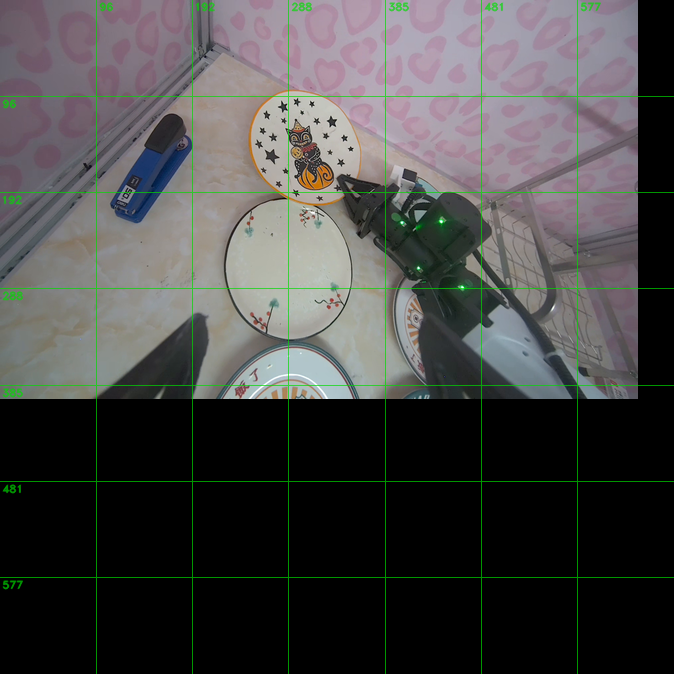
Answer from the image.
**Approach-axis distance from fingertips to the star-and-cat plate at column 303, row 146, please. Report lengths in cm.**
approx. 36.8 centimeters

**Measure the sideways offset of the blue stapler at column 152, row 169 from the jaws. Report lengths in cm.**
left: 21.0 centimeters

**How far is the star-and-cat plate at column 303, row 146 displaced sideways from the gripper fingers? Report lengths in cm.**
left: 0.9 centimeters

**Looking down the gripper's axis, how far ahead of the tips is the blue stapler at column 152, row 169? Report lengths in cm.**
approx. 22.8 centimeters

